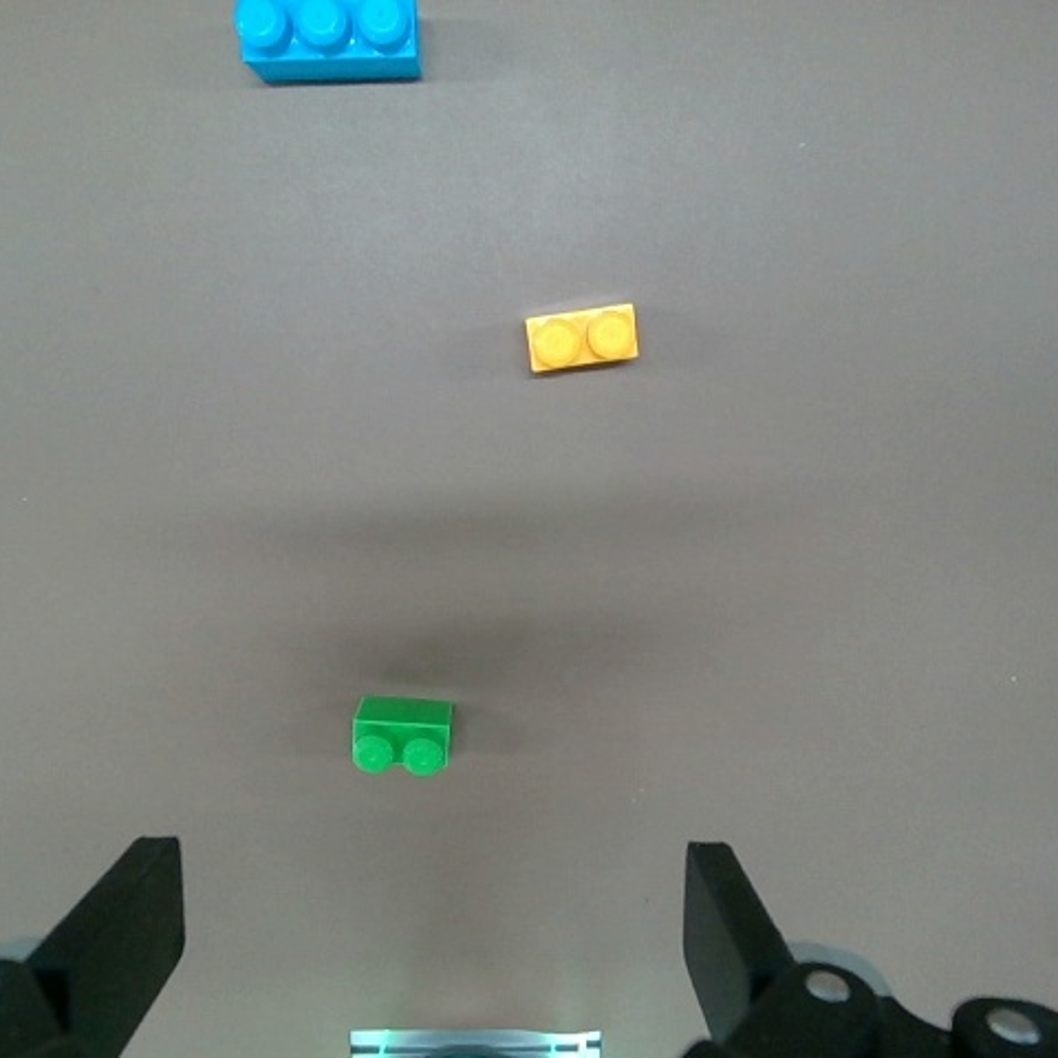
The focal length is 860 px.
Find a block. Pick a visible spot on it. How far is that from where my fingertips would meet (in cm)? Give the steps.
Where the fingertips would meet: at (438, 861), depth ~ 16.4 cm
Block: at (292, 38), depth ~ 45.3 cm
Forward = object depth - fingertip depth = 45.3 - 16.4 = 28.9 cm
Right of the fingertips ~ -9.7 cm
Down from the fingertips ~ -33.0 cm
Total distance = sqrt(forward**2 + right**2 + down**2) = sqrt(28.9**2 + (-9.7)**2 + (-33.0)**2) = 44.9 cm
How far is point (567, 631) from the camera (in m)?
0.578
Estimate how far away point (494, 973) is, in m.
0.650
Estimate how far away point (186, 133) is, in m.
0.499
